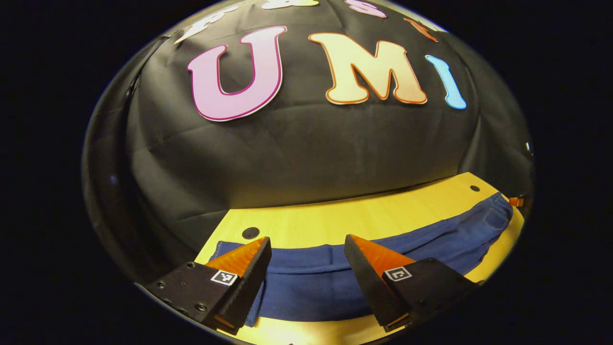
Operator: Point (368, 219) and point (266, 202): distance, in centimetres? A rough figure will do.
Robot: I'd say 32 centimeters.
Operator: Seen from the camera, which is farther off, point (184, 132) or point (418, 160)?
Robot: Looks like point (418, 160).
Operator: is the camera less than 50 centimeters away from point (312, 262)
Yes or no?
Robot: yes
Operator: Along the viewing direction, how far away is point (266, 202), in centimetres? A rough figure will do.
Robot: Roughly 49 centimeters from the viewpoint.
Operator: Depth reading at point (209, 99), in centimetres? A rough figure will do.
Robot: The camera is 30 centimeters from point (209, 99).
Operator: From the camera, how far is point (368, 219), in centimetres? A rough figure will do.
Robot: Estimated at 38 centimeters.
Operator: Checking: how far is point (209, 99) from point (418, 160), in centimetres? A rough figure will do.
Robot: That's roughly 69 centimeters.
